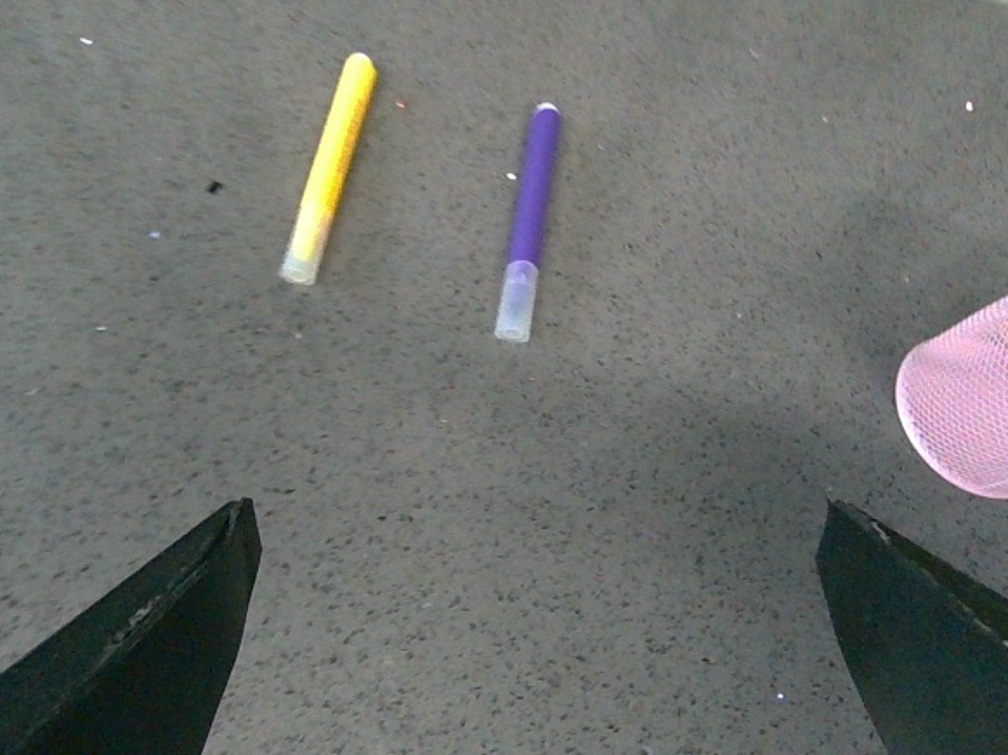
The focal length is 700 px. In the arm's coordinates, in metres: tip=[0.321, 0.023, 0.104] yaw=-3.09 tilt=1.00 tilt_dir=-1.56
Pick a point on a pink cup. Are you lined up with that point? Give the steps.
Pink cup: pixel (960, 382)
Where the gripper would land, going straight down: (446, 658)
Error right in the image ≈ 0.208 m
Error up in the image ≈ 0.107 m
Image right, in the arm's axes = (cos(yaw), sin(yaw)) = (cos(-3.09), sin(-3.09)) = (-0.999, -0.052)
Image up, in the arm's axes = (-sin(yaw), cos(yaw)) = (0.052, -0.999)
Move = error right * image right + error up * image up = 0.208 * (-0.999, -0.052) + 0.107 * (0.052, -0.999) = (-0.202, -0.118) m
Goal = tip + move = (0.321, 0.023) + (-0.202, -0.118) = (0.119, -0.095) m
Distance to move = sqrt((-0.202)^2 + (-0.118)^2) = 0.234 m
Lined up (within 0.02 m)? 0.234 >= 0.02, so no
